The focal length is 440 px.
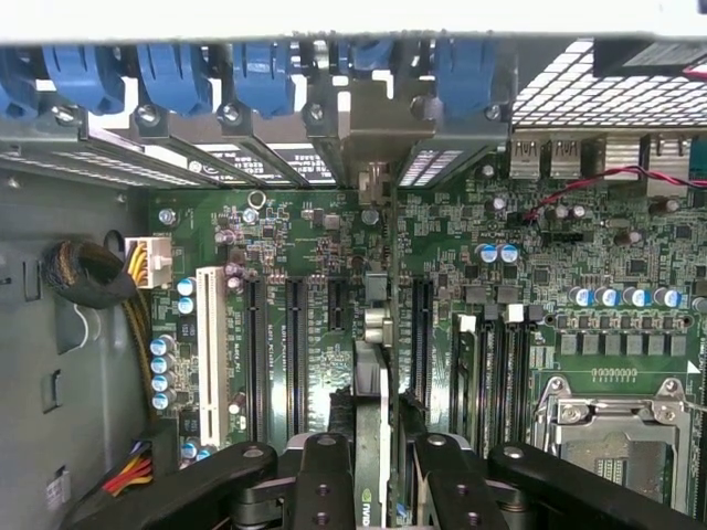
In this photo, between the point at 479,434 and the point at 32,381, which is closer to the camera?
the point at 32,381

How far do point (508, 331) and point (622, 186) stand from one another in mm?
82

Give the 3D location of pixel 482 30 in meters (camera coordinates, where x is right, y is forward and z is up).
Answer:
(0.018, 0.060, 0.033)

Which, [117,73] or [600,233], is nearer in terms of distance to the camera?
[117,73]

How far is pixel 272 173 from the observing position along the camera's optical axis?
0.574 ft

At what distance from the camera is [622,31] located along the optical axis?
0.196 feet

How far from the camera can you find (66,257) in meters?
0.155

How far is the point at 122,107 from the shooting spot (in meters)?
0.100

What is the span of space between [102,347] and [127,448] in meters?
0.055

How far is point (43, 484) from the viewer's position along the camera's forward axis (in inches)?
6.20

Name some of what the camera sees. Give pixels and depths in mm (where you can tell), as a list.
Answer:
- blue slot clips (264, 71): 87 mm
- green motherboard (574, 255): 208 mm
- gpu (375, 332)

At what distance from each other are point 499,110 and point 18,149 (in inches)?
4.84

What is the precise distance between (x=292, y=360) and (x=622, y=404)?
0.534ft

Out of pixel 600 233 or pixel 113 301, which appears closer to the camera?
pixel 113 301

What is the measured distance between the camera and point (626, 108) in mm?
145

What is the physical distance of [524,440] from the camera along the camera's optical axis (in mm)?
214

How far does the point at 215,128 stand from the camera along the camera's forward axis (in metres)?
0.108

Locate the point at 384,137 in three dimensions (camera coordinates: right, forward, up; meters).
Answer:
(0.008, 0.107, 0.033)
